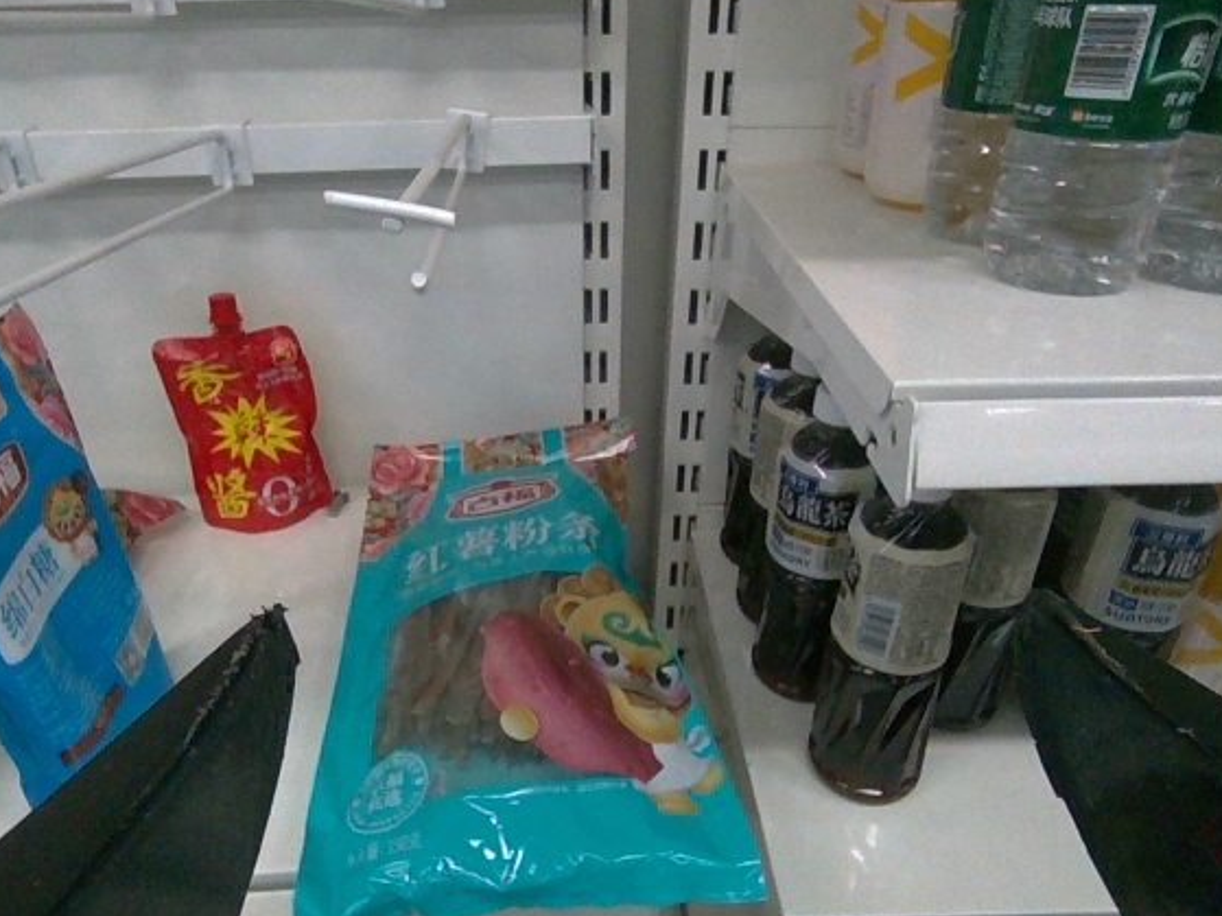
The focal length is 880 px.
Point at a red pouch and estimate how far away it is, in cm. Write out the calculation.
Pixel: (241, 396)
Edge pixels: (181, 432), (312, 390)
Apparent span = √((312 − 181)² + (432 − 390)²) = 138 px
Actual span ≈ 9.4 cm
Distance from the camera = focal length × actual span / apparent span = 880 × 9.4 / 138 = 59.9 cm
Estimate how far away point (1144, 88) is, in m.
0.32
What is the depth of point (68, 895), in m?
0.06
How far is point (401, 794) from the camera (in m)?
0.40
